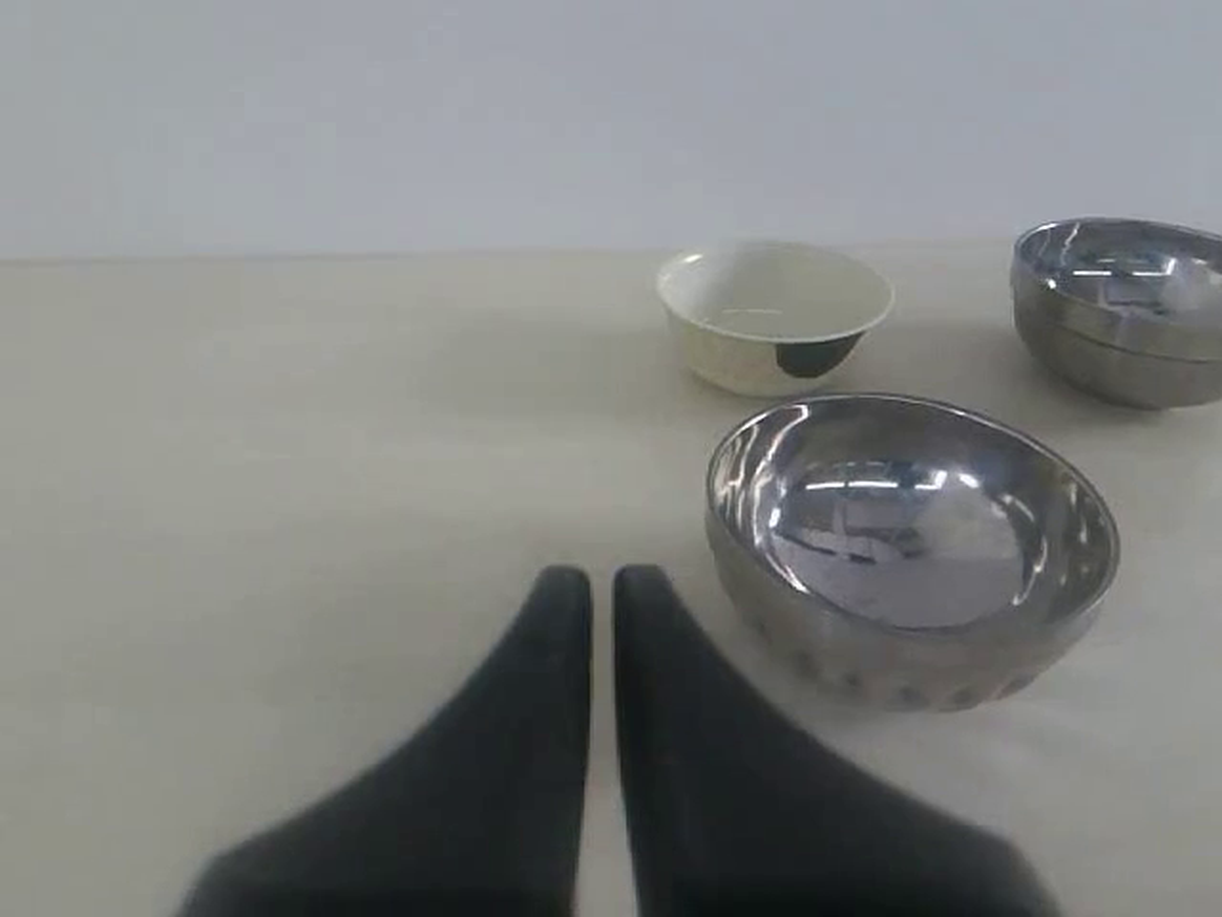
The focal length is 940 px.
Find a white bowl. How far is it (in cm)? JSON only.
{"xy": [766, 314], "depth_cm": 56.6}
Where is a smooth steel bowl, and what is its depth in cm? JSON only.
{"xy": [913, 549], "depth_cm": 34.1}
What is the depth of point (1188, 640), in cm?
36.1
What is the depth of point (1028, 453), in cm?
35.5
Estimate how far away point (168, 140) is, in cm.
61.6
